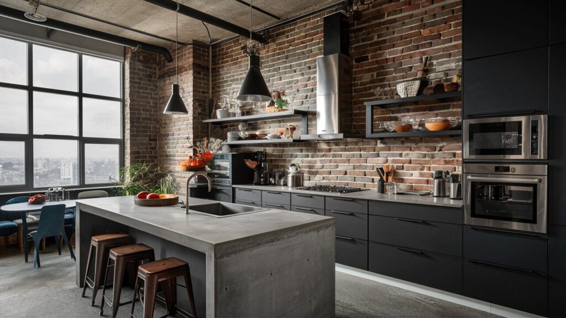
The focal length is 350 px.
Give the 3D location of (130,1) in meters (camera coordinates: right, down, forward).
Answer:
(-2.05, -2.11, 4.70)

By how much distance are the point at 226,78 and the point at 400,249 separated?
13.6ft

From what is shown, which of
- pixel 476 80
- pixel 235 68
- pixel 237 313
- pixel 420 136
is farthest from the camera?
pixel 235 68

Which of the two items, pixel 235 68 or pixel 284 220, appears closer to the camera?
pixel 284 220

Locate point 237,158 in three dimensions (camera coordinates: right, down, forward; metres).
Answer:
(-0.70, -0.01, 5.38)

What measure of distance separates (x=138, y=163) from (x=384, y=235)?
4790 millimetres

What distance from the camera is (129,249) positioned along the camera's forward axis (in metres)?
2.97

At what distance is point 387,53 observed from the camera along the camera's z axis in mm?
4215

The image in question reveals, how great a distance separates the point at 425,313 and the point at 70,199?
17.9ft

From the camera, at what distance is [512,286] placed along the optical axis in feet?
9.36

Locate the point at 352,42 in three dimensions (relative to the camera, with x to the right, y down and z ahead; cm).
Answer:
(90, -150, 454)

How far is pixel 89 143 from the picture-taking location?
6.16 meters

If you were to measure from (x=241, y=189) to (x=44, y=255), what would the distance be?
273cm

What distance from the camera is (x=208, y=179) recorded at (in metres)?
2.91

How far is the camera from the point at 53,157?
5.78m

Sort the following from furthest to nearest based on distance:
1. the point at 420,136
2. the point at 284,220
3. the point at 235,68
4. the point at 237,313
1. the point at 235,68
2. the point at 420,136
3. the point at 284,220
4. the point at 237,313

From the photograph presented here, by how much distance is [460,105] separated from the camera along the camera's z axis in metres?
3.65

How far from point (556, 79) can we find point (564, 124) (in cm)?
35

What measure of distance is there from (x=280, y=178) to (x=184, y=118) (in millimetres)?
2192

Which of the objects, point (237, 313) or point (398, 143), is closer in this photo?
point (237, 313)

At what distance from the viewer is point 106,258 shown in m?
3.39

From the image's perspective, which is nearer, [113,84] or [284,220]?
[284,220]

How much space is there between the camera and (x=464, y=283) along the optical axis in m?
3.09
